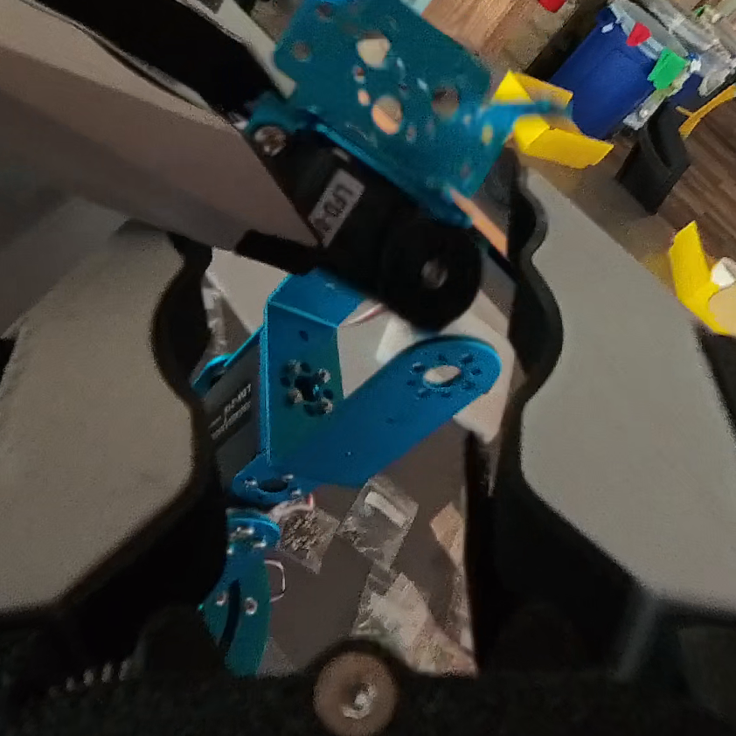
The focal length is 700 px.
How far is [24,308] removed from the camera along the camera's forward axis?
43.0 centimetres

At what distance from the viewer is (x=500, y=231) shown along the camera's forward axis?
1.386 metres

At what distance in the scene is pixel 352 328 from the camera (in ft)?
1.889

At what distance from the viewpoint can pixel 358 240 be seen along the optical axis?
124 mm

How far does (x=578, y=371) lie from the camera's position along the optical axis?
3.42 inches

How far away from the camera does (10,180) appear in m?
0.099

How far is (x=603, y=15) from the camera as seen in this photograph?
143.39 inches

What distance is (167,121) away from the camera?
0.097m

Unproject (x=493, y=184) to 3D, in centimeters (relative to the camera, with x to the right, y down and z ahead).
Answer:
(26.6, -40.3, 142.5)

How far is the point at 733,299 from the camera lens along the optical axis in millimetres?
1254

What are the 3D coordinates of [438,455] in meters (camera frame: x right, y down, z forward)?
(0.055, 0.057, 0.558)
